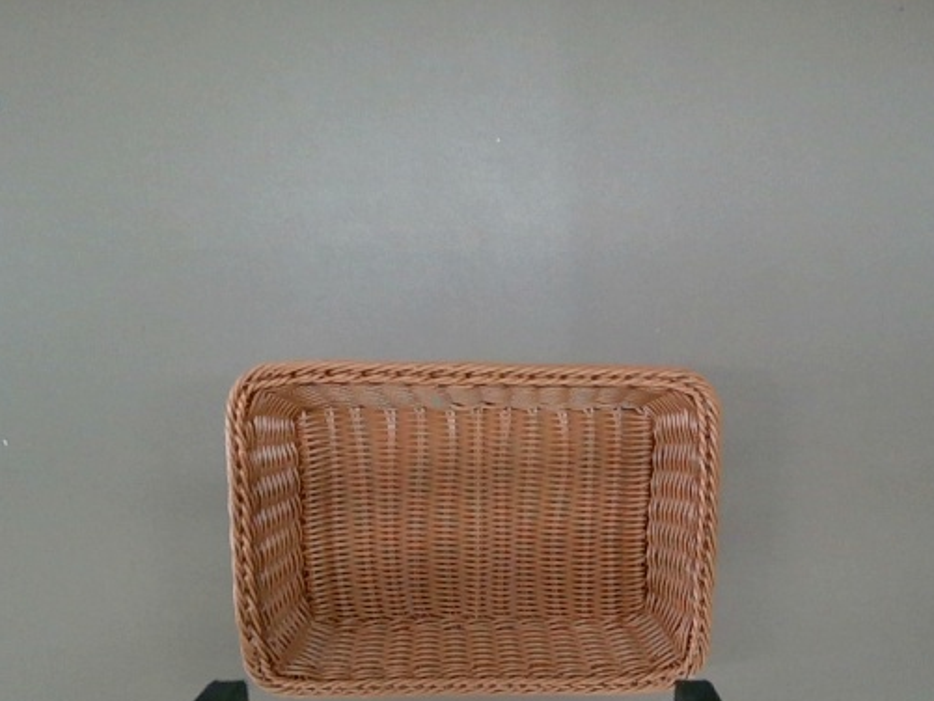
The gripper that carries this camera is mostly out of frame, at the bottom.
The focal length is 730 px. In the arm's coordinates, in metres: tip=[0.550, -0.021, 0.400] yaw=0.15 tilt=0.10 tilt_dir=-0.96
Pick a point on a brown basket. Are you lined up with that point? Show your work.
Brown basket: pixel (476, 381)
Going straight down, the gripper lands at: (471, 412)
Offset right in the picture: about 0.005 m
Offset up in the picture: about 0.031 m
Picture right, in the arm's axes = (cos(yaw), sin(yaw)) = (cos(0.15), sin(0.15)) = (0.989, 0.149)
Picture up, in the arm's axes = (-sin(yaw), cos(yaw)) = (-0.149, 0.989)
Move = offset right * picture right + offset up * picture up = 0.005 * (0.989, 0.149) + 0.031 * (-0.149, 0.989) = (0.000, 0.031) m
New position = tip + move = (0.550, -0.021) + (0.000, 0.031) = (0.550, 0.010) m
Length of the move = sqrt(0.000^2 + 0.031^2) = 0.031 m
Lined up (within 0.02 m)? 0.031 >= 0.02, so no
